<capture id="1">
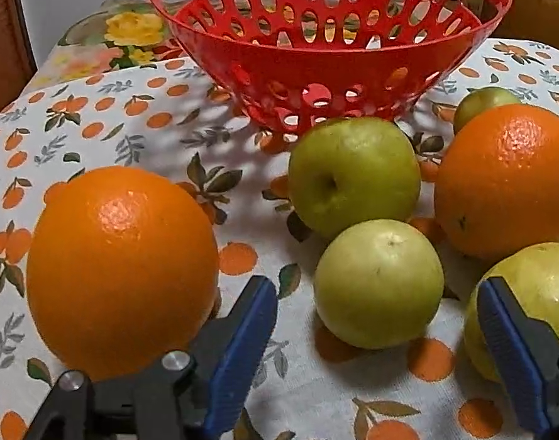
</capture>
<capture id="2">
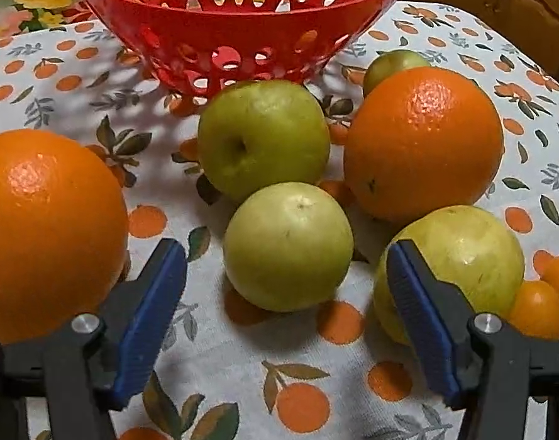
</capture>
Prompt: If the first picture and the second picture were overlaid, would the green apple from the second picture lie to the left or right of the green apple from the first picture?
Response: Left

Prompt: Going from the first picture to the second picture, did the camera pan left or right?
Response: Right

